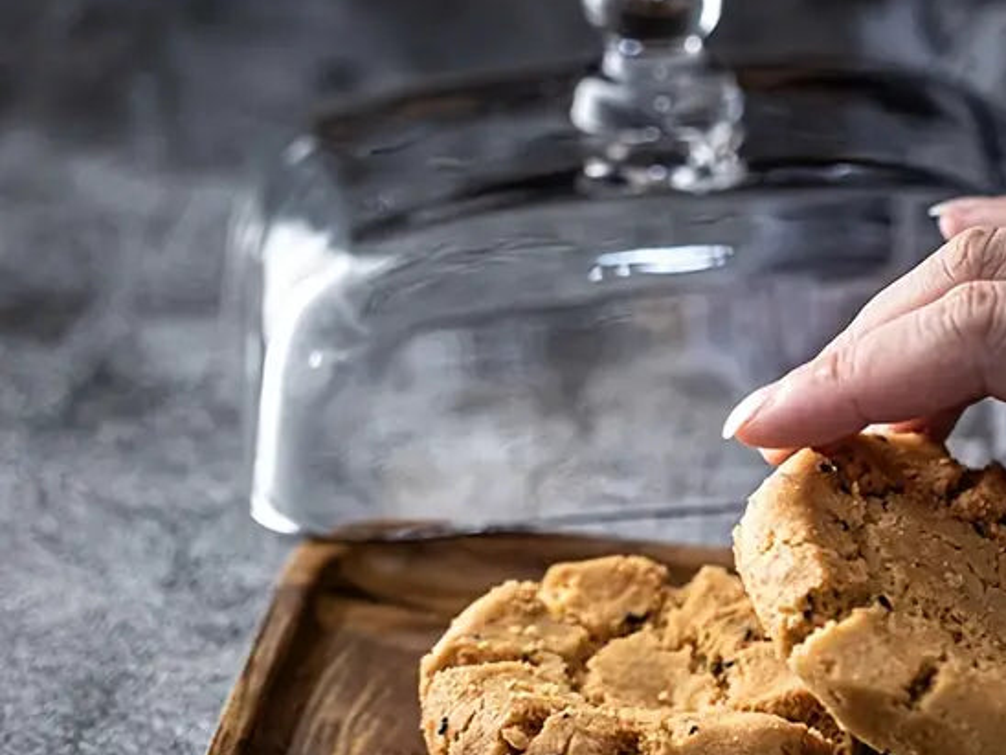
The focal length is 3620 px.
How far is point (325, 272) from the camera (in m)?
0.789
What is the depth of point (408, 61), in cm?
106.0
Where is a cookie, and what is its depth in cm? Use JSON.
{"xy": [948, 612], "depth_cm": 66.5}
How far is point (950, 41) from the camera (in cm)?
100.3
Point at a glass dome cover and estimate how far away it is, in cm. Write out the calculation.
Position in the image: (571, 270)
Opposite edges: (252, 425), (962, 94)
Size in pixels = √((962 − 252)² + (425 − 94)²) = 783 px
Real size ≈ 17.3 cm
Depth = focal length × real size ÷ size in pixels = 3620 × 17.3 ÷ 783 = 80.0 cm
